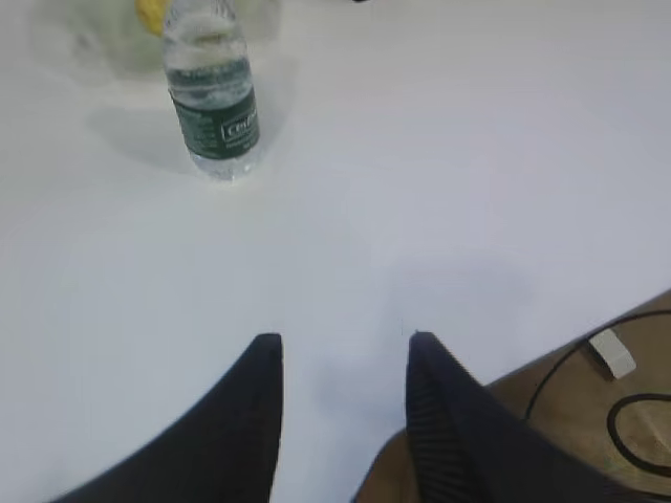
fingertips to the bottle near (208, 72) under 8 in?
No.

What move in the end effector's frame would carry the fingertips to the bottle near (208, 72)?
Left by 3.5 in, up by 1.9 in, forward by 10.1 in.

